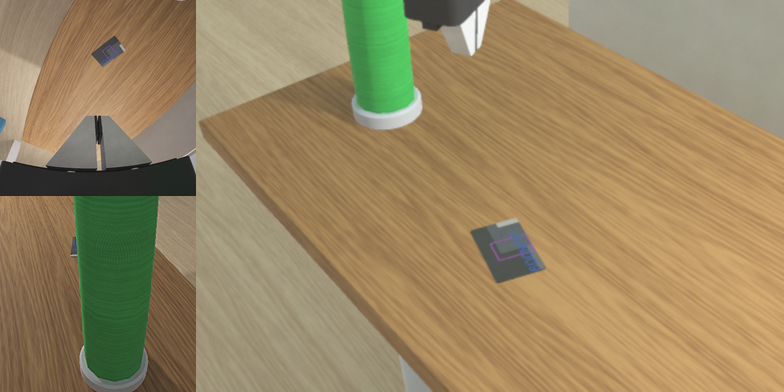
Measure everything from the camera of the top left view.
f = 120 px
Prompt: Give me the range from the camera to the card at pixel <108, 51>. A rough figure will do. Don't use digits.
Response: twelve inches

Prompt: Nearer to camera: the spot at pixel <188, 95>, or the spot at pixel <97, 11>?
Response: the spot at pixel <97, 11>

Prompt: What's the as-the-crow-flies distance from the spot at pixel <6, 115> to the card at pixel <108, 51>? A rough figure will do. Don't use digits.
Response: sixty-seven inches

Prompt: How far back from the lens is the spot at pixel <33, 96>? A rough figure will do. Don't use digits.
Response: sixteen inches

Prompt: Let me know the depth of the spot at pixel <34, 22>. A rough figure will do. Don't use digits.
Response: twenty-seven inches

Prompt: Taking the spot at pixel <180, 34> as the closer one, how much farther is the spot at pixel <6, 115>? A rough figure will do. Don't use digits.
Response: forty-one inches

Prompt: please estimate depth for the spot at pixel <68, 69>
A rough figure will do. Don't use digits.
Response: fourteen inches

